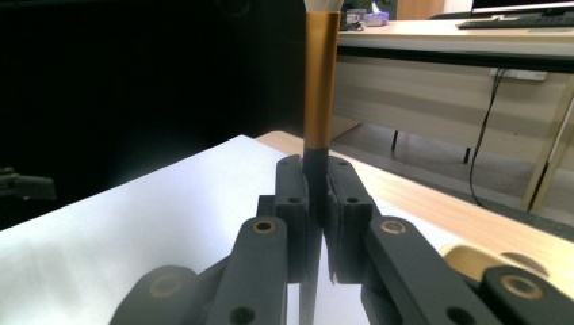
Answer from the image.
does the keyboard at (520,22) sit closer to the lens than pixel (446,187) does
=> yes
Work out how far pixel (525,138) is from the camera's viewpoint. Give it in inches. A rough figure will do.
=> 47 in from the camera.
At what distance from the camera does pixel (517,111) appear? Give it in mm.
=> It's 1164 mm away.
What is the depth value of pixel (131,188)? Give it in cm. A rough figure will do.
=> Approximately 53 cm.
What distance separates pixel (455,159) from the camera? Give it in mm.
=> Roughly 1725 mm.
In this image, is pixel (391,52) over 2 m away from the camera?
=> no
